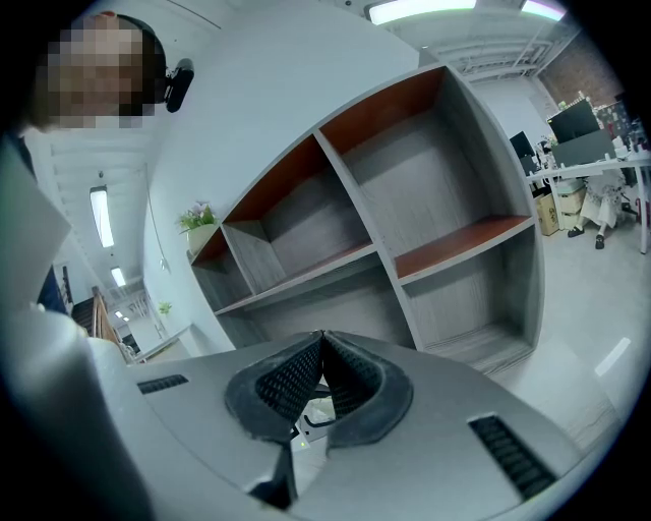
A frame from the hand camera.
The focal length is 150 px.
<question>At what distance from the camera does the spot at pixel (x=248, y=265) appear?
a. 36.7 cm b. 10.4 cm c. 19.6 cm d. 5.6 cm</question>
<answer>a</answer>
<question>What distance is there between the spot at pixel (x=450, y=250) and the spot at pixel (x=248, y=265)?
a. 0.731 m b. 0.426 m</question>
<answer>b</answer>
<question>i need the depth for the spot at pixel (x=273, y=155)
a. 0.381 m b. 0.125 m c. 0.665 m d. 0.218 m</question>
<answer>a</answer>
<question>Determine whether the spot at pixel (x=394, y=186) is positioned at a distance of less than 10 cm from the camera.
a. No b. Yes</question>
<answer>a</answer>
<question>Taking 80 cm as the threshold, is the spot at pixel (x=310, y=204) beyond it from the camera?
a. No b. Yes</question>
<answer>a</answer>
